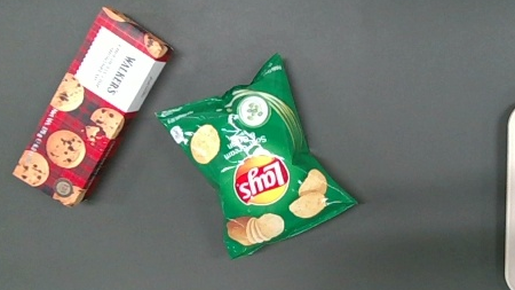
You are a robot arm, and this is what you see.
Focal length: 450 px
Input: What's the camera's distance to the box? No need to be exact. Tell me briefly.
Output: I'd say 483 mm.
Input: Need to know how long the box is before moving on. No need to be exact. Tell me briefly.
Output: It's about 223 mm long.
